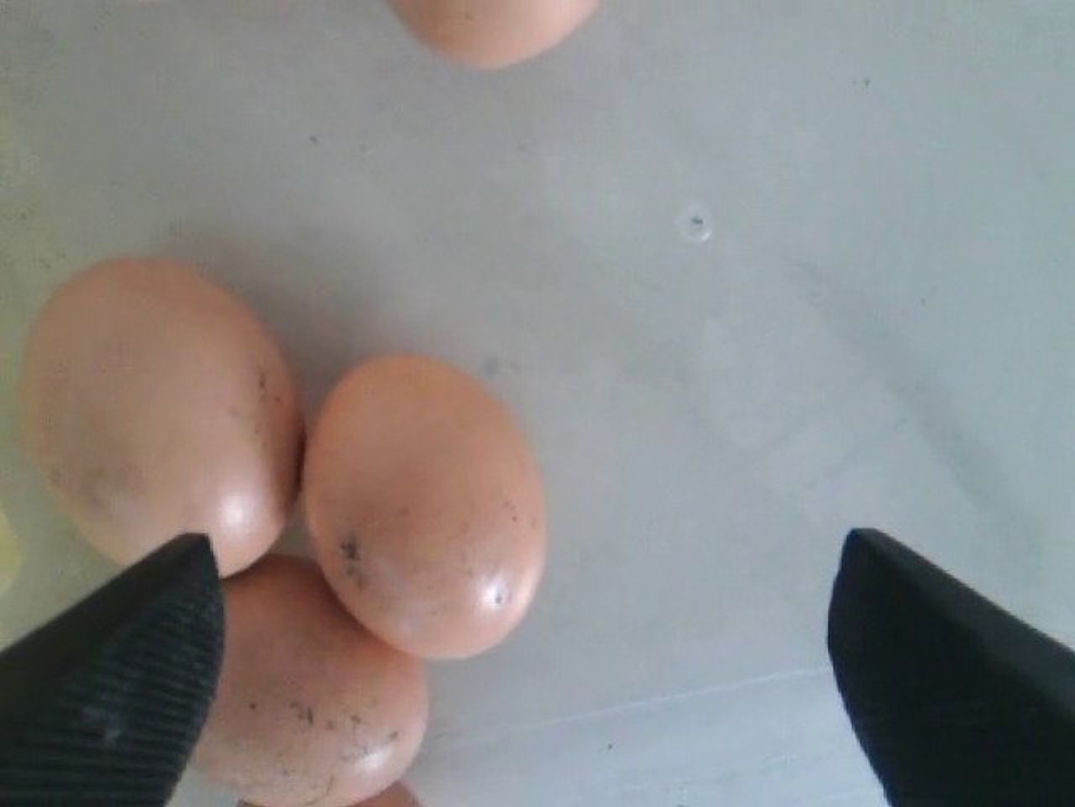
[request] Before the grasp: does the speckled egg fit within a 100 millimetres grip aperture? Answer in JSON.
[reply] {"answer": true}
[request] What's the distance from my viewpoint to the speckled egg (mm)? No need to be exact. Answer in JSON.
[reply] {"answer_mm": 132}
